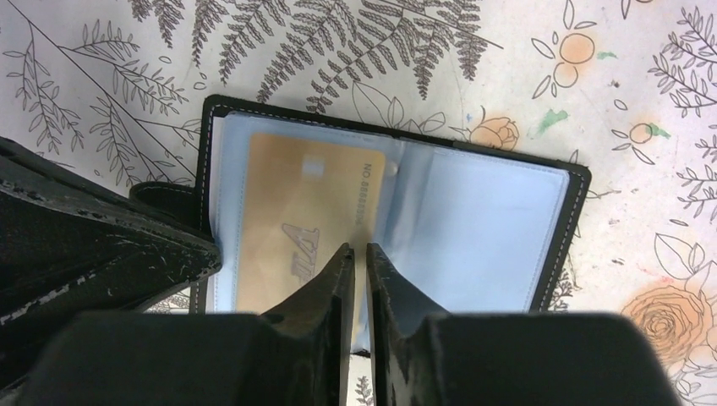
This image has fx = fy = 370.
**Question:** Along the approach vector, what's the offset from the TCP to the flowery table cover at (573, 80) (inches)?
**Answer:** ~1.8 inches

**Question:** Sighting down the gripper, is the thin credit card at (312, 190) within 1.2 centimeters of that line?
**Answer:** no

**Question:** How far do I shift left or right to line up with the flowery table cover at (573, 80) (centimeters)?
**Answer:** 8.3 centimeters right

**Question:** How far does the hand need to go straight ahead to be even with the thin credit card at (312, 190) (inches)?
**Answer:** ~0.7 inches

